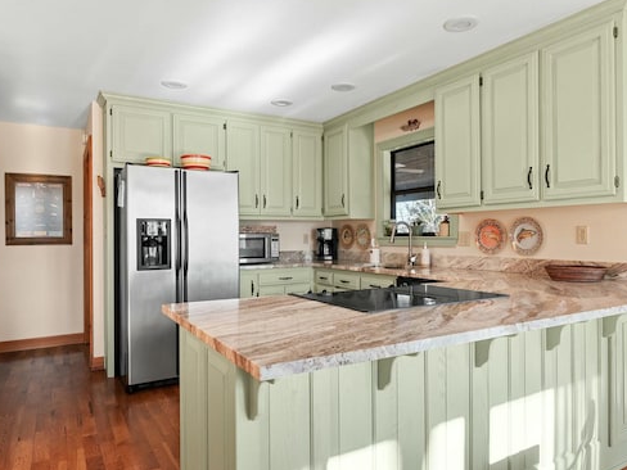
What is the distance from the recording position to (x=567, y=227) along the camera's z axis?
2842 mm

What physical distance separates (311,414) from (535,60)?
2.45m

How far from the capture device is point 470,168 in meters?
3.10

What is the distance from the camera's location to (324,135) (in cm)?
484

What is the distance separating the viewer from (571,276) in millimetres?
2558

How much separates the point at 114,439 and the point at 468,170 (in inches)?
111

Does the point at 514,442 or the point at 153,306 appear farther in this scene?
the point at 153,306

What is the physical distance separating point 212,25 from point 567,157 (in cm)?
214

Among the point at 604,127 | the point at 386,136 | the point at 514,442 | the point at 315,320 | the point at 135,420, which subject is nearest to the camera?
the point at 315,320

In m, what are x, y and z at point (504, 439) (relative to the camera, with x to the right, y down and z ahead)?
(0.77, 0.82, 1.80)

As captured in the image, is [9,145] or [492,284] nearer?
[492,284]

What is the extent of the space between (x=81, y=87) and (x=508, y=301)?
139 inches

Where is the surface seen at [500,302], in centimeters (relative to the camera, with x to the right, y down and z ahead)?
(77, 28, 185)

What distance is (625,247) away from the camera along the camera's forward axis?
256 cm

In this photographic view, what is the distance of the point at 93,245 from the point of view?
13.3 feet

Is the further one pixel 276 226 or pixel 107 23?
pixel 276 226

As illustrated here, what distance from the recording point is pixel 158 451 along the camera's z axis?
2486mm

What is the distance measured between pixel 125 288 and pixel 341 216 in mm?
2130

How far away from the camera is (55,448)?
99.1 inches

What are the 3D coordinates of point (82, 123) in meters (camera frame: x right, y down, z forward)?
(-2.46, -1.18, 4.80)

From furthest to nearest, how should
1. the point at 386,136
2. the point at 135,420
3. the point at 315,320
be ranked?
the point at 386,136 > the point at 135,420 > the point at 315,320

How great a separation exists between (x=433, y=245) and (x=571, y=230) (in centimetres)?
119

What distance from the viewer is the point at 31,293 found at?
4.85m
